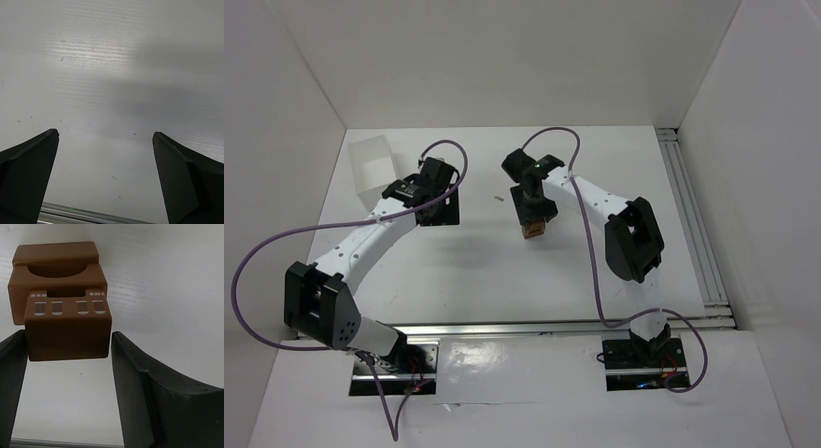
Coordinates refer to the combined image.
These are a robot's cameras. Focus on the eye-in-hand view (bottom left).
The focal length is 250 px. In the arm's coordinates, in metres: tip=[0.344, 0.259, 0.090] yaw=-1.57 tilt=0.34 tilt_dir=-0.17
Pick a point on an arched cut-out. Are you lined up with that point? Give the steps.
Arched cut-out: at (57, 270)
Spot straight below the gripper: (68, 336)
Error right in the picture: about -0.006 m
Error up in the picture: about 0.025 m
Picture right, in the arm's axes = (cos(yaw), sin(yaw)) = (cos(-1.57), sin(-1.57)) = (0.001, -1.000)
Picture up, in the arm's axes = (-sin(yaw), cos(yaw)) = (1.000, 0.001)
Move = error right * picture right + error up * picture up = -0.006 * (0.001, -1.000) + 0.025 * (1.000, 0.001) = (0.025, 0.006) m
New position = tip + move = (0.344, 0.259) + (0.025, 0.006) = (0.369, 0.265) m
Distance to move = sqrt(0.025^2 + 0.006^2) = 0.026 m
Lined up (within 0.02 m)? 0.026 >= 0.02, so no
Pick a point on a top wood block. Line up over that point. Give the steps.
Top wood block: at (68, 325)
Spot straight below the gripper: (68, 336)
Error right in the picture: about 0.000 m
Error up in the picture: about 0.017 m
Picture right, in the arm's axes = (cos(yaw), sin(yaw)) = (cos(-1.57), sin(-1.57)) = (0.001, -1.000)
Picture up, in the arm's axes = (-sin(yaw), cos(yaw)) = (1.000, 0.001)
Move = error right * picture right + error up * picture up = 0.000 * (0.001, -1.000) + 0.017 * (1.000, 0.001) = (0.017, 0.000) m
New position = tip + move = (0.344, 0.259) + (0.017, 0.000) = (0.361, 0.259) m
Distance to move = sqrt(0.017^2 + 0.000^2) = 0.017 m
Lined up to begin with (within 0.02 m)? 0.017 < 0.02, so yes
